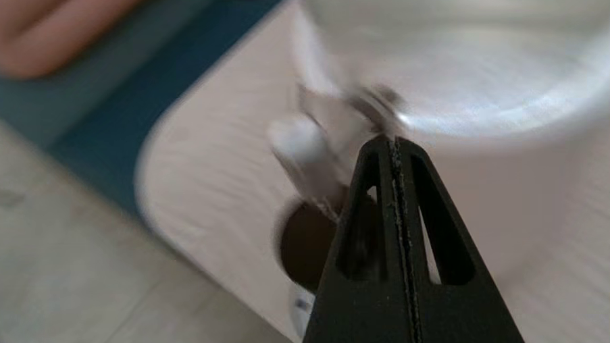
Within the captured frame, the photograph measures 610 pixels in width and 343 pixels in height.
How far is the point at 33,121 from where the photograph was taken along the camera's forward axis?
1126mm

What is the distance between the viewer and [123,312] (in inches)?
51.80

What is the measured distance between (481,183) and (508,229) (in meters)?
0.057

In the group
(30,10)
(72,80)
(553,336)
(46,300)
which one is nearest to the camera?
(553,336)

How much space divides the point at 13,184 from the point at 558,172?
1.897 meters

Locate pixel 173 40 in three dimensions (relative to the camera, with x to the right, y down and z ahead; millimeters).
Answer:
(-362, -368, 1261)

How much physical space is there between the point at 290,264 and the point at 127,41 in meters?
1.087

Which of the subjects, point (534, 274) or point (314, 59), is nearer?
point (314, 59)

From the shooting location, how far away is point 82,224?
154.3cm

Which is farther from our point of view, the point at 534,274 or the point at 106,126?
the point at 106,126

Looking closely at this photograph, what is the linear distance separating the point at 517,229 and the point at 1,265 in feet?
5.530

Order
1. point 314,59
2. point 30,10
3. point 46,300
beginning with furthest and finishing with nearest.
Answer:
point 46,300, point 30,10, point 314,59

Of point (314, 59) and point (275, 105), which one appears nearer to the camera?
point (314, 59)

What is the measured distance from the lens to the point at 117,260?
1.417 metres

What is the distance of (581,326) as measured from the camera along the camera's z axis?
34.9cm

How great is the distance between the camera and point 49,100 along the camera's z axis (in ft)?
3.703

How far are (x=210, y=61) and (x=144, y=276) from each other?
67.7cm

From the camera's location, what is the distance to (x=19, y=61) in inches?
39.89

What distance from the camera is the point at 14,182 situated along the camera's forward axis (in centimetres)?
176.0

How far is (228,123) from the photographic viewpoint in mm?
587

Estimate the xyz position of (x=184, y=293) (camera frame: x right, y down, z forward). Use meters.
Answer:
(-0.342, 0.350, 1.291)

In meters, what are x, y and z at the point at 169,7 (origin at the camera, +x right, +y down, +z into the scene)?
(-0.365, -0.450, 1.231)

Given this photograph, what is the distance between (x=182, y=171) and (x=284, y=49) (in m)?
0.228
